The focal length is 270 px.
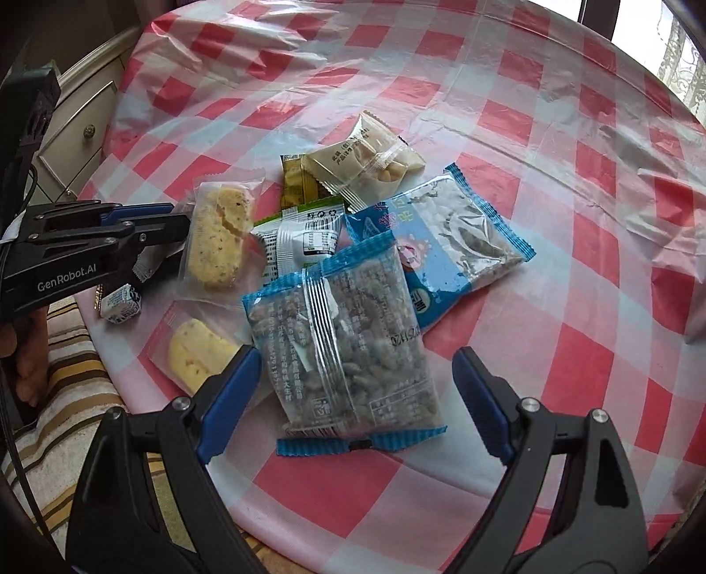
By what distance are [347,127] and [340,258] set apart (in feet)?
0.538

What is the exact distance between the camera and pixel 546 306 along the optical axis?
138 millimetres

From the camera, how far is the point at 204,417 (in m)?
0.062

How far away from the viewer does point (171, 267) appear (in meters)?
0.162

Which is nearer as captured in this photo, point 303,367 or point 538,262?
point 303,367

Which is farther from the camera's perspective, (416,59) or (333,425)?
(416,59)

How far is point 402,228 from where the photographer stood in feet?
0.457

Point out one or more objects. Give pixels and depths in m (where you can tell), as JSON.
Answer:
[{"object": "nut packet", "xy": [366, 155], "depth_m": 0.161}, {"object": "yellow-green packet", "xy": [296, 181], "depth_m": 0.164}, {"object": "blue seed packet", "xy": [344, 340], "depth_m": 0.106}, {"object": "yellow cake", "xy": [194, 353], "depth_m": 0.120}, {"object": "white packet", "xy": [305, 239], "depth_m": 0.139}, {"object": "small white candy", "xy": [122, 300]}]

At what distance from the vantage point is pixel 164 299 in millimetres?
153

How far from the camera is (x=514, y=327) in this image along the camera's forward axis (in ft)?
0.439

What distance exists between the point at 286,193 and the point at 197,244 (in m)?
0.065

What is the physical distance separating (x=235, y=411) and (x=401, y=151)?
183mm

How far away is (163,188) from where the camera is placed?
208 mm

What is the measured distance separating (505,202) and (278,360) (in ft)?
0.601

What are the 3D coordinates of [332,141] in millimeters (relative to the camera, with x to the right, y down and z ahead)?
(-21, -114, 214)

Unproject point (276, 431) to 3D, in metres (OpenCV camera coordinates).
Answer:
(-0.040, 0.078, 0.115)

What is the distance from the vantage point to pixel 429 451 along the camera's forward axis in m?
0.108

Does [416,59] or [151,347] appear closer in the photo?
[151,347]
